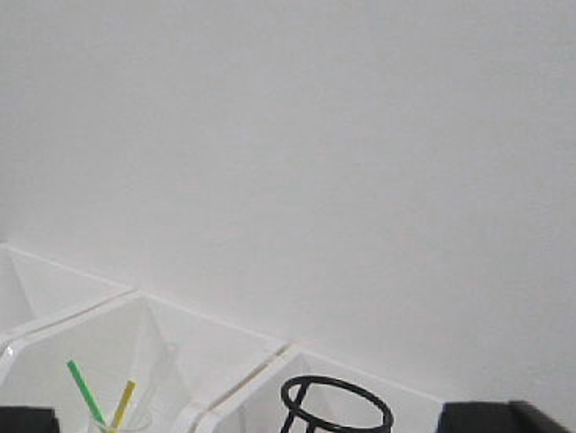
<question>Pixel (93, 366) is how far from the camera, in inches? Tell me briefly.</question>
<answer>Relative to the camera, pixel (93, 366) sits at a depth of 25.8 in.</answer>
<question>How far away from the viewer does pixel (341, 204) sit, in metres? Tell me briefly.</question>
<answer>From the viewpoint of this photo, pixel (341, 204) is 0.663 m away.</answer>
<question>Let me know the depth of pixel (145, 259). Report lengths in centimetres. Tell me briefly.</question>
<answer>Pixel (145, 259) lies at roughly 73.0 cm from the camera.</answer>
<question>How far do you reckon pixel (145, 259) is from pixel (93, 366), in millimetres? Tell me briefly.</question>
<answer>Between pixel (145, 259) and pixel (93, 366), the distance is 120 mm.</answer>
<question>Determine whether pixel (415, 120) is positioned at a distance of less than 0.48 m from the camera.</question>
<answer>No.</answer>
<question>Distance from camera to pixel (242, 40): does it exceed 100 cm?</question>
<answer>No.</answer>
